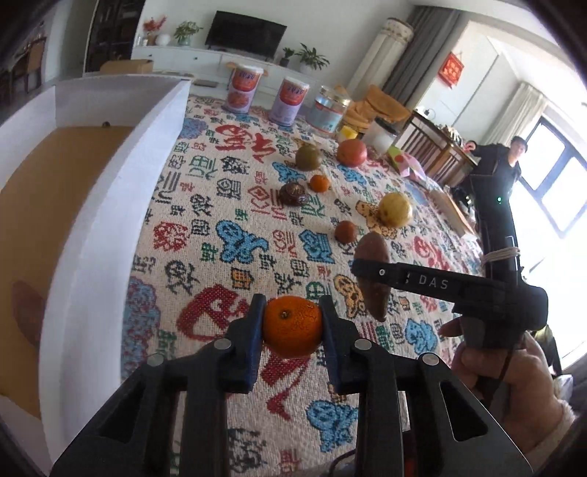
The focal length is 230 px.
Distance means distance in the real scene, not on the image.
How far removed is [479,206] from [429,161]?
2.252m

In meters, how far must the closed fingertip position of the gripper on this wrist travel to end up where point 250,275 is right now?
0.104

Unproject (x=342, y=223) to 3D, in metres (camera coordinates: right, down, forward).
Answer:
(0.072, -0.026, 0.304)

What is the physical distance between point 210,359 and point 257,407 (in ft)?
0.405

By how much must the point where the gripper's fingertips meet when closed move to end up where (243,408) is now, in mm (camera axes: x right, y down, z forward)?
(-38, 99, 13)

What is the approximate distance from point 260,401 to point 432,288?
160 millimetres

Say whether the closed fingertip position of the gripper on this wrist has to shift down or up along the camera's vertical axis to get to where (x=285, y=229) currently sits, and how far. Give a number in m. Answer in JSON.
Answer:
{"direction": "up", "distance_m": 0.051}

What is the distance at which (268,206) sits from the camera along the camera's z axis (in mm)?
299

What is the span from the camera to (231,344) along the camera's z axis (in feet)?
0.254

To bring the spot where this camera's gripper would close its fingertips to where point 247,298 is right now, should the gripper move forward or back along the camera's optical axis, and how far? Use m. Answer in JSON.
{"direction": "forward", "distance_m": 0.079}

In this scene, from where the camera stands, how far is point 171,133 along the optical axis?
263 mm

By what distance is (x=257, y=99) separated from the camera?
2096 millimetres

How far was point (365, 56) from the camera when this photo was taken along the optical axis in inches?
78.57

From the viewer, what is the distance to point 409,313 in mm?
280

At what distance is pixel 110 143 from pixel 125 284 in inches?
10.06

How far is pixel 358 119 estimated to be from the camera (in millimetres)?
1740

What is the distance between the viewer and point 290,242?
0.277 m

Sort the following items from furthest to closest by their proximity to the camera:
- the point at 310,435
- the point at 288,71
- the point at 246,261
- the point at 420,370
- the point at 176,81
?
1. the point at 288,71
2. the point at 176,81
3. the point at 246,261
4. the point at 310,435
5. the point at 420,370

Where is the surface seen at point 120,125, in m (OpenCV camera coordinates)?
(-0.305, -0.210, 0.281)

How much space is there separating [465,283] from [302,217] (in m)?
0.228

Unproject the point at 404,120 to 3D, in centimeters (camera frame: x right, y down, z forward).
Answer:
(129.2, -137.4, 205.4)

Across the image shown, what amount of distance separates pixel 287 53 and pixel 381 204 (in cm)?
272.3

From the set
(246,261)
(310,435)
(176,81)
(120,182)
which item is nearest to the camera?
(120,182)

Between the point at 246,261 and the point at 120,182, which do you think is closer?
the point at 120,182

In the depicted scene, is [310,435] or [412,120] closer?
[310,435]

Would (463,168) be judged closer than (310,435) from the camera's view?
No

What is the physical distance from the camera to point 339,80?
236.8 cm
